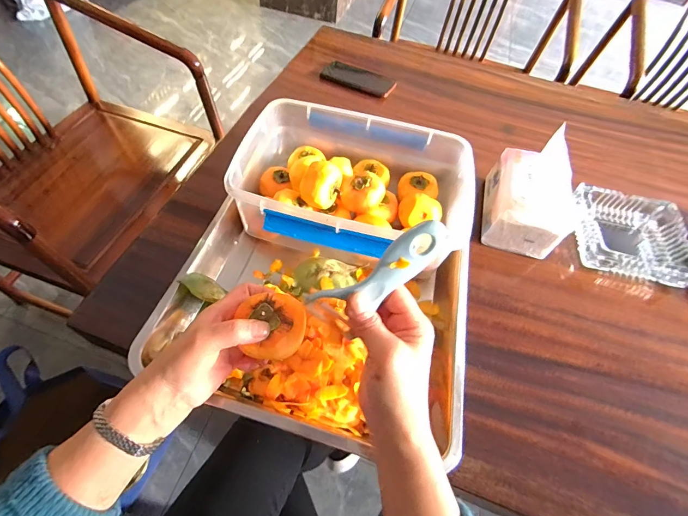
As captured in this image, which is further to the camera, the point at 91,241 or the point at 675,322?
the point at 91,241

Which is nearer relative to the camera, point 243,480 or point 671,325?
point 243,480

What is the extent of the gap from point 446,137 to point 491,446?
39.9 centimetres

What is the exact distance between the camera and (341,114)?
52.6 centimetres

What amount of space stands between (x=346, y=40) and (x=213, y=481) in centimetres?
98.1

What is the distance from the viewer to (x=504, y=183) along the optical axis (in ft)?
1.738

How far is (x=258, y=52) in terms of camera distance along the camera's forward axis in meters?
2.369

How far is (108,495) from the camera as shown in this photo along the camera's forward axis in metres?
0.271

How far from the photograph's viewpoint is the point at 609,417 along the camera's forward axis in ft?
1.399

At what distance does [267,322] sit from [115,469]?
0.546 ft

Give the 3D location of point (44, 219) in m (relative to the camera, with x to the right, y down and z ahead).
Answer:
(-0.779, -0.102, 0.846)

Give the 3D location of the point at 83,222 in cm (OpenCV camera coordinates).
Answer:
(-68.5, -9.4, 86.0)

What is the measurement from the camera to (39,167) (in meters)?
0.926

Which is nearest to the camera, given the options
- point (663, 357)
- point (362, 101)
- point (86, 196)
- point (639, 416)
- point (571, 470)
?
point (571, 470)

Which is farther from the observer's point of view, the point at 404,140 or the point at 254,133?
the point at 404,140

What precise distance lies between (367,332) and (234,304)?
0.132m

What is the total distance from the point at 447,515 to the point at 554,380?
266 mm

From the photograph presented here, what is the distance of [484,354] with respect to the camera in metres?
0.447

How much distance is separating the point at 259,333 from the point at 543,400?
0.359m

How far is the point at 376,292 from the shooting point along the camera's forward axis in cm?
26.9

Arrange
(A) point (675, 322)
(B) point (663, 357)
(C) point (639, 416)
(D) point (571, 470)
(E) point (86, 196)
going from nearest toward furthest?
(D) point (571, 470)
(C) point (639, 416)
(B) point (663, 357)
(A) point (675, 322)
(E) point (86, 196)

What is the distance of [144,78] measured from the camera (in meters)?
1.884

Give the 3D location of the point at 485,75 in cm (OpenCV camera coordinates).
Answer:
(32.1, -42.0, 79.9)
